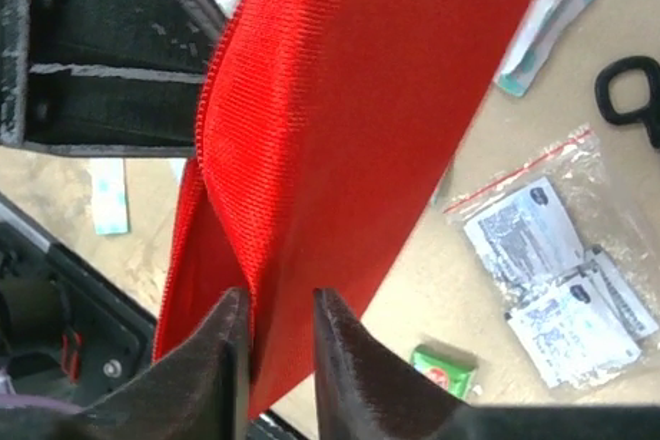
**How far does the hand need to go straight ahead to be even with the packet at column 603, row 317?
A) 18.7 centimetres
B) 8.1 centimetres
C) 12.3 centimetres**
B

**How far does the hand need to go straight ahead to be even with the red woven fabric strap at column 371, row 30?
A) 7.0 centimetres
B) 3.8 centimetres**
B

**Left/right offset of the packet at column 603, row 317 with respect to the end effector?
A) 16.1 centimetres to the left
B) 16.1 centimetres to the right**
B

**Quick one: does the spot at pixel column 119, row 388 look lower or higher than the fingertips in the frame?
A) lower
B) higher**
A

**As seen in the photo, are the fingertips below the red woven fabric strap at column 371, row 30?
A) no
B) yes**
B

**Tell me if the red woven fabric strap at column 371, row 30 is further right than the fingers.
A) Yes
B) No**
A

